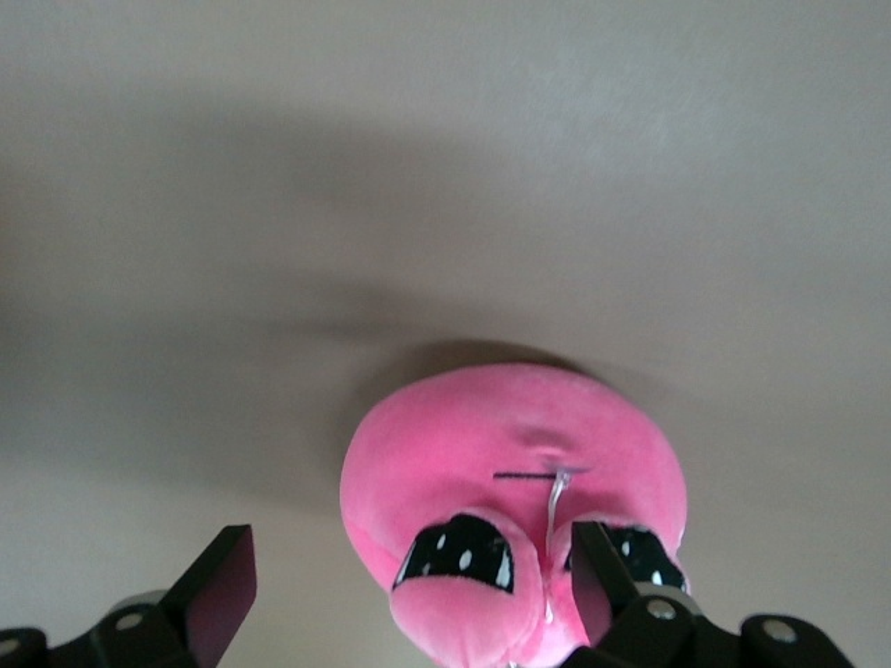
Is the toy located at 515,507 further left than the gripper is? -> no
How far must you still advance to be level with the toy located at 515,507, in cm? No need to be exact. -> 6cm
